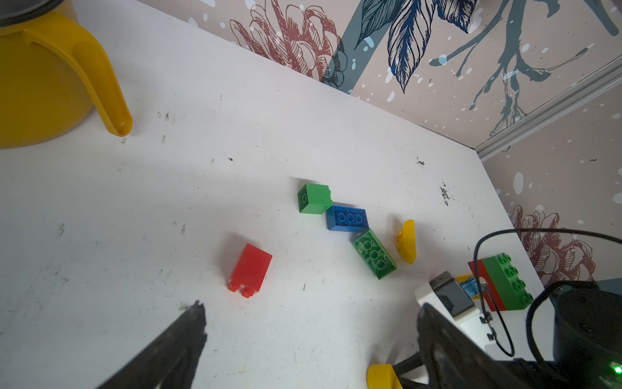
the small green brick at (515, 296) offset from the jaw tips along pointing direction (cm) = 13.0
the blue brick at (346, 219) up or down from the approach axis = down
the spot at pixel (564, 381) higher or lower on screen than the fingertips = lower
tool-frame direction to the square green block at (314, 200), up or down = down
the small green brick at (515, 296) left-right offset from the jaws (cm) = right 26.5
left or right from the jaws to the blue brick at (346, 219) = right
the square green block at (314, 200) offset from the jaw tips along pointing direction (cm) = 20.6
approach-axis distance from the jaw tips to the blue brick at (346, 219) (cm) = 21.6
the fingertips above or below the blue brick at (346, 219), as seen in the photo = below
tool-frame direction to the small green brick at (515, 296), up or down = down
